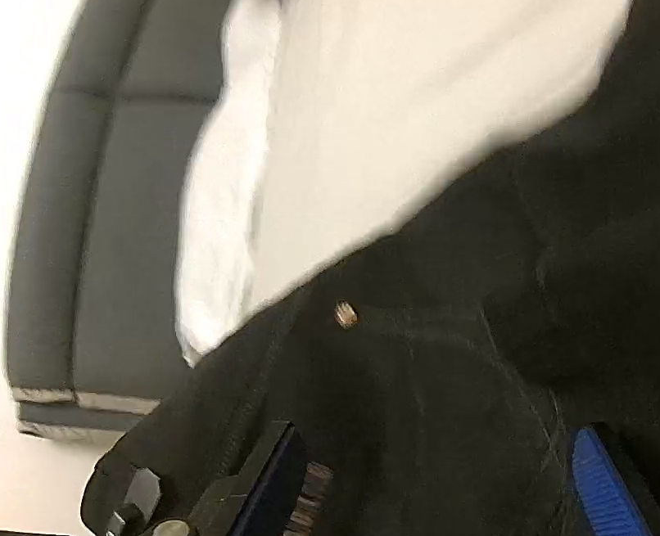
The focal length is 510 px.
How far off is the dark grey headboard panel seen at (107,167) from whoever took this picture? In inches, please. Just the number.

59.0

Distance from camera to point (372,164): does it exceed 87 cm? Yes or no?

no

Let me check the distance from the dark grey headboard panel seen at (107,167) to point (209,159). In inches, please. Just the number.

20.6

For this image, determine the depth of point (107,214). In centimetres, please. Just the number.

148.6

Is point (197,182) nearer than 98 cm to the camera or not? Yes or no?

no

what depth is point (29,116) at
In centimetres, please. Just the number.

149.1

